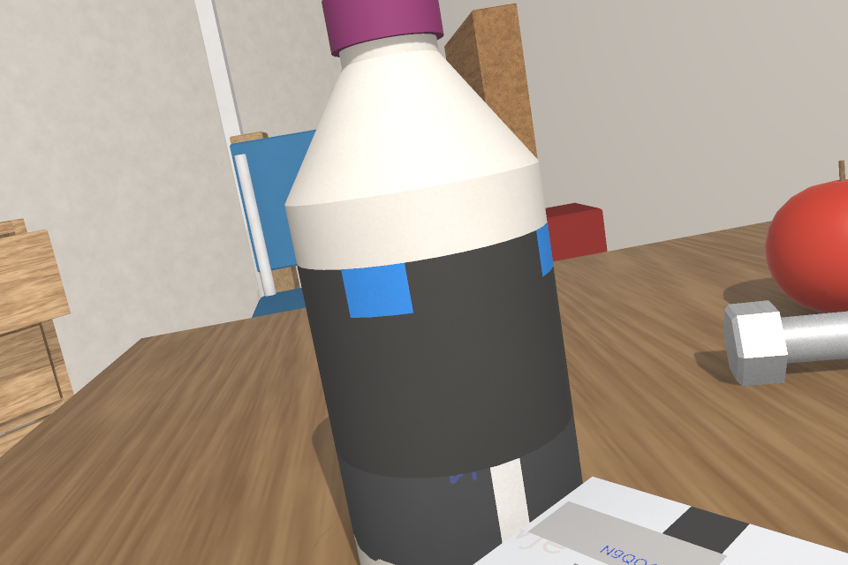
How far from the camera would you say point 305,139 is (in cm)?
171.8

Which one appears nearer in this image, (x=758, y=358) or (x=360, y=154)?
(x=360, y=154)

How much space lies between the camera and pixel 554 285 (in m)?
0.183

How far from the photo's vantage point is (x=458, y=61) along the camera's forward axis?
3.040m

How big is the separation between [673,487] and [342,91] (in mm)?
162

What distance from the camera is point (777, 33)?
2.698 m

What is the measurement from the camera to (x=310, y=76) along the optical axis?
339.9cm

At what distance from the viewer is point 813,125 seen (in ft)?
8.884

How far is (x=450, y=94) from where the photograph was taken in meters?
0.168

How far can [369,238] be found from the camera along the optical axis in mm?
158

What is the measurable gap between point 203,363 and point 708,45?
9.575 feet

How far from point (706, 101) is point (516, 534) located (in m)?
3.106

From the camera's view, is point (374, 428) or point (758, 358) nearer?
point (374, 428)

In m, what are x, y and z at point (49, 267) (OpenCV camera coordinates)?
(-0.545, -0.021, 0.998)

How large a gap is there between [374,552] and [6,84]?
263.1 cm

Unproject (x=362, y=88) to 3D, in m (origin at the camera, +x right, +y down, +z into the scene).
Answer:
(-0.015, -0.047, 0.168)

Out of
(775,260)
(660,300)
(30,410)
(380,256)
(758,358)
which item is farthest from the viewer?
(30,410)
